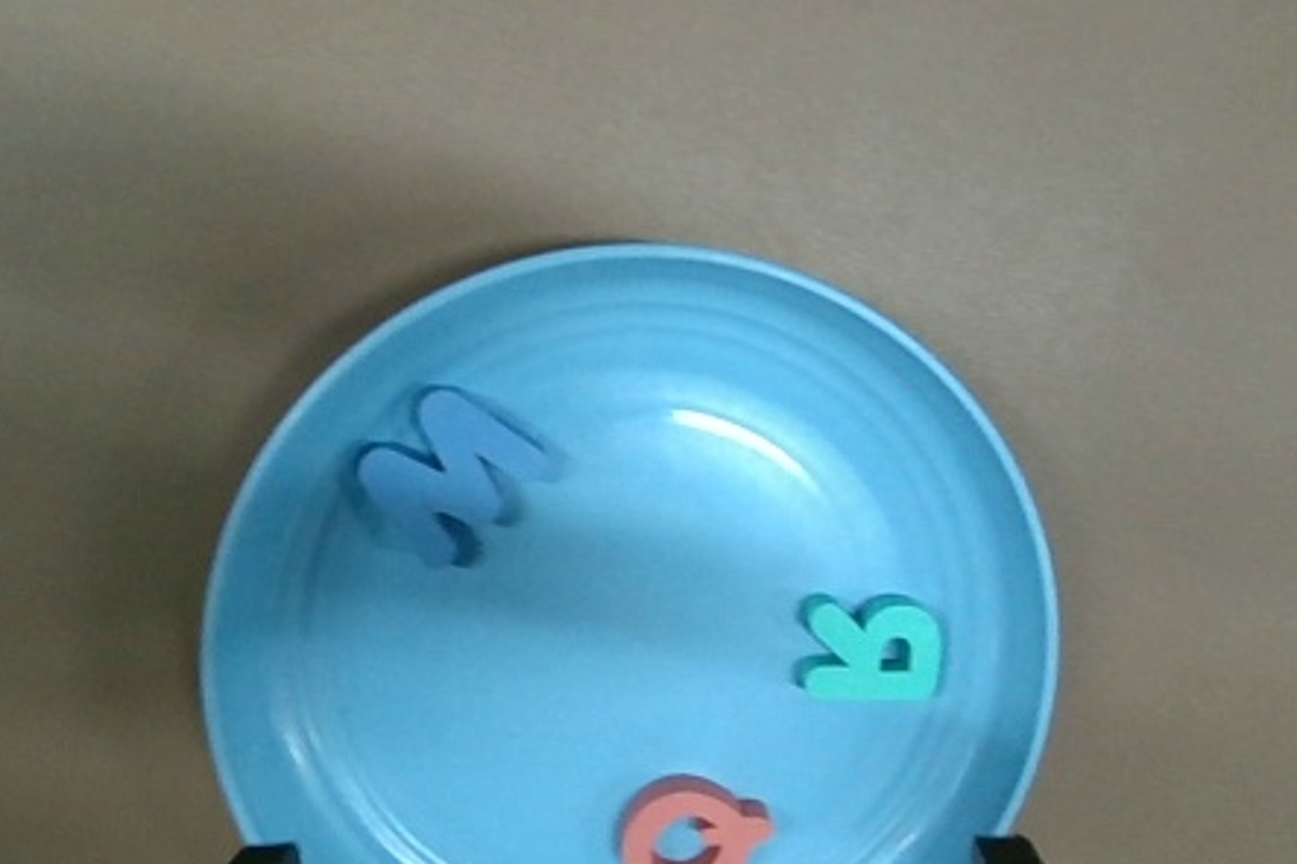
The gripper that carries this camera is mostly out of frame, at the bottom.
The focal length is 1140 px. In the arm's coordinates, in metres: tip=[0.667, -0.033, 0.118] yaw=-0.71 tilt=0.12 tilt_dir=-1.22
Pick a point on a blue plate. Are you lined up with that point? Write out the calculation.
Blue plate: pixel (622, 642)
Spot straight below the gripper: (616, 602)
Offset right in the image ~ 0.001 m
Offset up in the image ~ -0.011 m
Image right, in the arm's axes = (cos(yaw), sin(yaw)) = (cos(-0.71), sin(-0.71)) = (0.758, -0.652)
Image up, in the arm's axes = (-sin(yaw), cos(yaw)) = (0.652, 0.758)
Move = offset right * image right + offset up * image up = 0.001 * (0.758, -0.652) + (-0.011) * (0.652, 0.758) = (-0.006, -0.009) m
Goal = tip + move = (0.667, -0.033) + (-0.006, -0.009) = (0.661, -0.042) m
Distance to move = sqrt((-0.006)**2 + (-0.009)**2) = 0.011 m
Lined up (within 0.02 m)? 0.011 < 0.02, so yes
